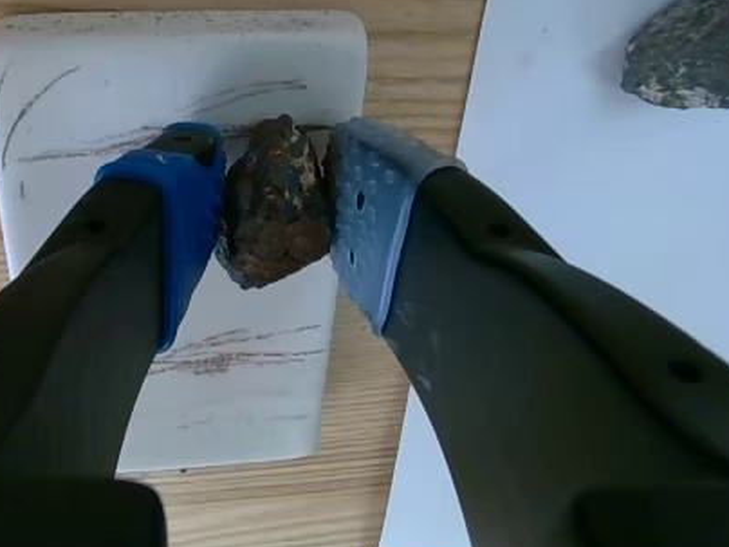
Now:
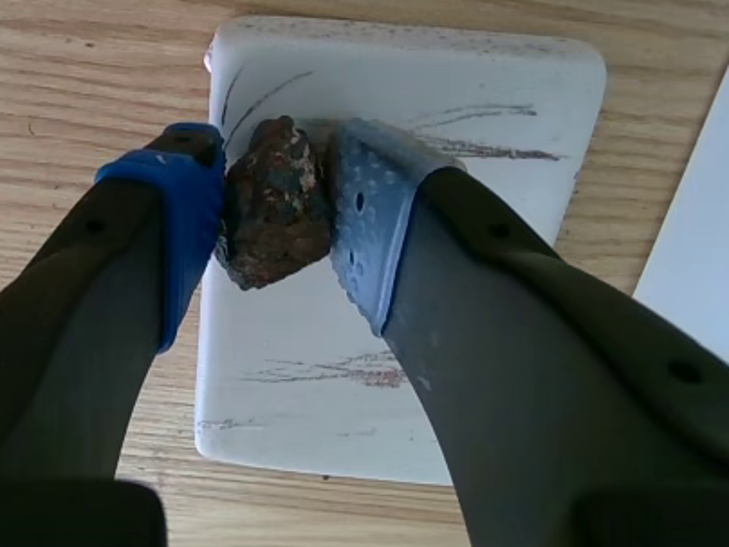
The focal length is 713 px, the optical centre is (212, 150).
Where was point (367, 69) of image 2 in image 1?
[133, 59]
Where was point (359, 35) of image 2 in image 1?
[124, 25]
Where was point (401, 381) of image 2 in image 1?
[231, 366]
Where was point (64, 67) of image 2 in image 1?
out of view
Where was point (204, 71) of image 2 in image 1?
out of view
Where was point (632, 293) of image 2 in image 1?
hidden
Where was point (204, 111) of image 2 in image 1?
out of view
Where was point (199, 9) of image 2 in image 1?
out of view
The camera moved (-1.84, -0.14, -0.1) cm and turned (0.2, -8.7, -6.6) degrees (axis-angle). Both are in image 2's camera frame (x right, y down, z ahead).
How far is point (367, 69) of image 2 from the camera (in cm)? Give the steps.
In image 1: (133, 59)
Lens distortion: small
Without the rotation = (133, 59) rotated by (-0.2, 8.7, 6.6) degrees = (252, 60)
Shift in x = 252 − 367 = -115 px
Pixels from centre = 252 − 212 = 40 px
Depth = (focal length × move right − pixels from centre × move ahead) / shift = (713 × (-1.84) − 40 × (-0.1)) / (-115) = (-1311.92 − (-4)) / (-115) = -1307.92 / (-115) = 11.4 cm
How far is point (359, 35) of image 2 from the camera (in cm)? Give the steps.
In image 1: (124, 25)
Lens distortion: small
Without the rotation = (124, 25) rotated by (-0.2, 8.7, 6.6) degrees = (247, 25)
Shift in x = 247 − 359 = -112 px
Pixels from centre = 247 − 212 = 35 px
Depth = (focal length × move right − pixels from centre × move ahead) / shift = (713 × (-1.84) − 35 × (-0.1)) / (-112) = (-1311.92 − (-3.5)) / (-112) = -1308.42 / (-112) = 11.7 cm
